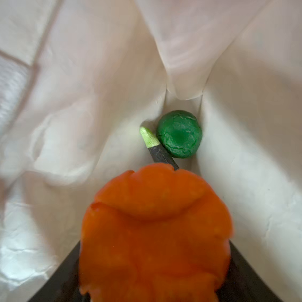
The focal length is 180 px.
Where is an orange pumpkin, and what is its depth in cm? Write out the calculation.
Pixel: (155, 231)
Edge pixels: (81, 232), (232, 232)
Size in the image = 232 − 81 = 151 px
Actual size ≈ 5.9 cm
Depth = focal length × actual size ÷ size in the image = 180 × 5.9 ÷ 151 = 7.0 cm
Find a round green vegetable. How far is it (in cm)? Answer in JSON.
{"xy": [179, 134], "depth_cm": 24.9}
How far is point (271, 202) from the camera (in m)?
0.168
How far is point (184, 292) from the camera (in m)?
0.062
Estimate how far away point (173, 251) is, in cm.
6.6
